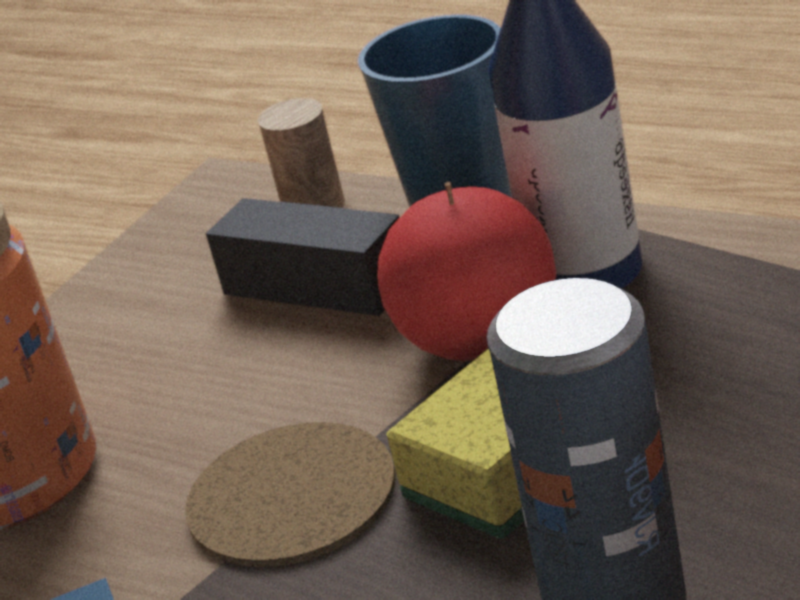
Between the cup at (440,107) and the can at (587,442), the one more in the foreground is the can.
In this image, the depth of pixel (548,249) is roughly 80.2 centimetres.
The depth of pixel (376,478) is 75.6 centimetres.
